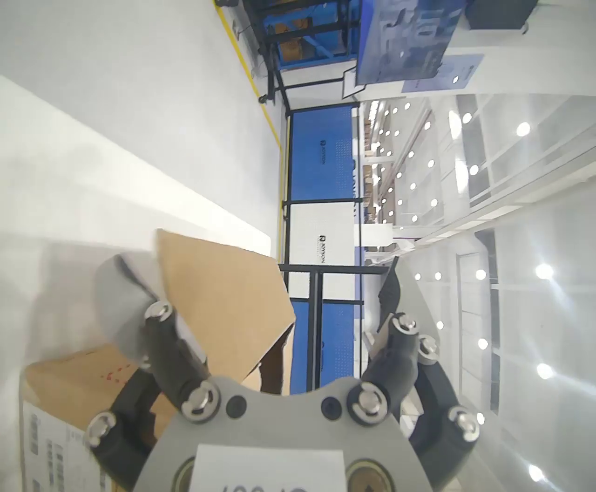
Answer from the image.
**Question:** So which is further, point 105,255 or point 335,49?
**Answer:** point 335,49

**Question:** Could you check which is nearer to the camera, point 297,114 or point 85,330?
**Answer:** point 85,330

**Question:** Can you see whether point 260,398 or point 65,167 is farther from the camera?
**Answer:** point 65,167

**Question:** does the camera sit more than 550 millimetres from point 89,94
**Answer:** yes

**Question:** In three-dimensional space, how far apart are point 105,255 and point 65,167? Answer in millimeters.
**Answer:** 86 millimetres

